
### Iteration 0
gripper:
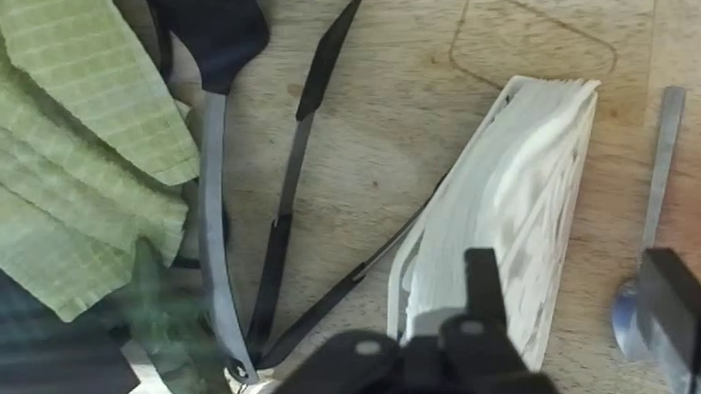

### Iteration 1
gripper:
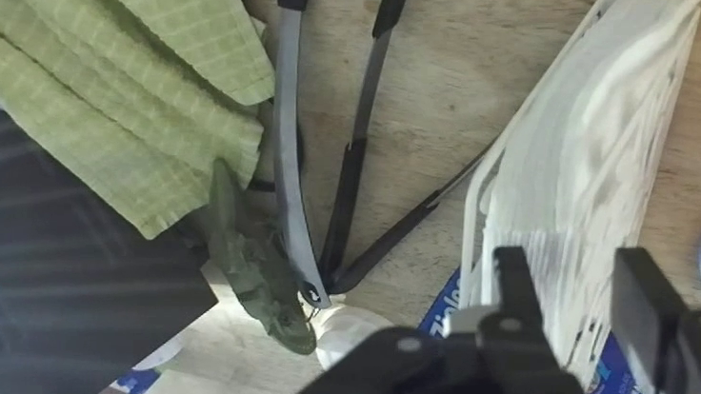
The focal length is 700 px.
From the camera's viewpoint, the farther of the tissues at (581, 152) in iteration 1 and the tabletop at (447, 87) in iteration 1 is the tabletop.

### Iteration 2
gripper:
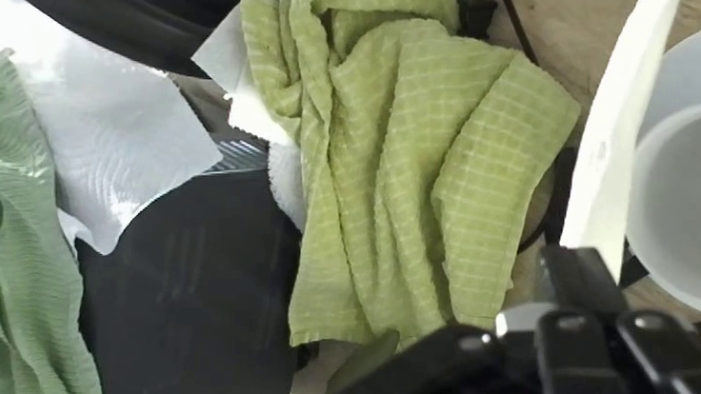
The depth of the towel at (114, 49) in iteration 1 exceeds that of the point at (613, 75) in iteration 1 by 18.4 cm.
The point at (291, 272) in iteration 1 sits 49.9 cm from the camera.
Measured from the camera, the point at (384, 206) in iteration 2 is 47.4 cm away.
